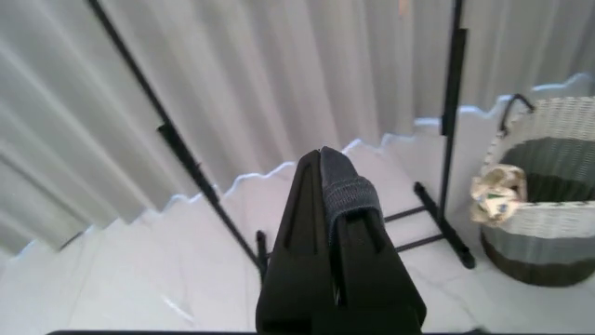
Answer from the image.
1. What's the distance to the point at (180, 194) from the camera position (meters)? Digits only.
1.63
2. What's the z-distance of the point at (145, 194) from the camera (meters)? Digits only.
1.54
3. Of the point at (22, 297) and the point at (150, 48), which has the smaller depth?
point at (150, 48)
4. dist the point at (54, 221) to the point at (150, 48) (meters)? Digits only.
1.07
5. How far back from the lens is the point at (327, 123) (meters)? Digits only.
1.47
6. Tell me which of the point at (167, 303) and the point at (54, 221) sits nearer to the lens.
point at (167, 303)
